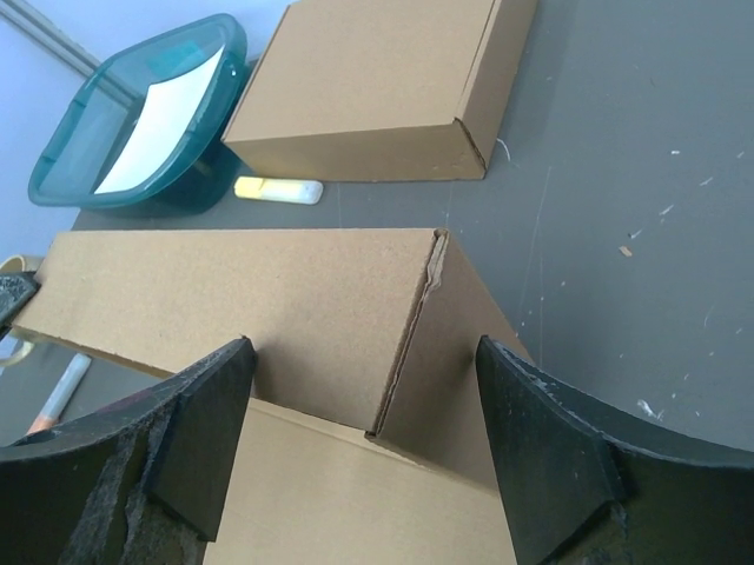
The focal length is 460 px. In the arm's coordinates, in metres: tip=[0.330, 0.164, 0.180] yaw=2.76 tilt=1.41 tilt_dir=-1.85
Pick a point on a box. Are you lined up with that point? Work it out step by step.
Box: pixel (389, 88)
Going straight down, the gripper lands at: (365, 349)
Gap right in the picture ≈ -0.037 m (measured in the arm's xy plane; from this camera angle, the point appears right of the landing spot)
Gap up in the picture ≈ 0.253 m
Picture right, in the arm's axes = (cos(yaw), sin(yaw)) = (cos(2.76), sin(2.76)) = (-0.928, 0.372)
Picture up, in the arm's axes = (-sin(yaw), cos(yaw)) = (-0.372, -0.928)
Move = gap right × picture right + gap up × picture up = -0.037 × (-0.928, 0.372) + 0.253 × (-0.372, -0.928) = (-0.060, -0.249) m
New position = tip + move = (0.330, 0.164) + (-0.060, -0.249) = (0.270, -0.085) m
Distance to move = √((-0.060)² + (-0.249)²) = 0.256 m
Lined up (within 0.02 m)? 0.256 ≥ 0.02, so no
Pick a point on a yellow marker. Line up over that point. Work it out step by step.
Yellow marker: pixel (250, 187)
Going straight down, the gripper lands at: (365, 349)
Gap right in the picture ≈ -0.225 m
Gap up in the picture ≈ 0.268 m
Picture right, in the arm's axes = (cos(yaw), sin(yaw)) = (cos(2.76), sin(2.76)) = (-0.928, 0.372)
Picture up, in the arm's axes = (-sin(yaw), cos(yaw)) = (-0.372, -0.928)
Move = gap right × picture right + gap up × picture up = -0.225 × (-0.928, 0.372) + 0.268 × (-0.372, -0.928) = (0.109, -0.332) m
New position = tip + move = (0.330, 0.164) + (0.109, -0.332) = (0.439, -0.168) m
Distance to move = √(0.109² + (-0.332)²) = 0.349 m
Lined up before moving (within 0.02 m)? 0.349 ≥ 0.02, so no
